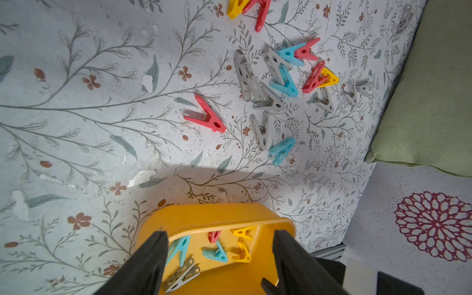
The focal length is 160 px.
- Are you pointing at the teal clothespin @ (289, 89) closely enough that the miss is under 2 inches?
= no
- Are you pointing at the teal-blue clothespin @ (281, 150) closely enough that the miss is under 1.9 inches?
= no
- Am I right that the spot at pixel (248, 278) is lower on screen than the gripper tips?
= yes
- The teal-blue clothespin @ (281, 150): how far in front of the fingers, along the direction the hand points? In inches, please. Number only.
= 7.4
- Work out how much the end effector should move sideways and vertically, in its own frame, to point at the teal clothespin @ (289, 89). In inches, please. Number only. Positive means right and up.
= 3.9, 1.9
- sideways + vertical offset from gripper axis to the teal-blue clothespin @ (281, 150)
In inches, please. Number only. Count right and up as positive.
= 3.8, -1.8
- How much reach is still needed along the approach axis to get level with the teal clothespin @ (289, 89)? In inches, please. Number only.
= 7.8
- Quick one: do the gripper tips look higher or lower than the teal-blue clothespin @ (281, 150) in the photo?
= lower
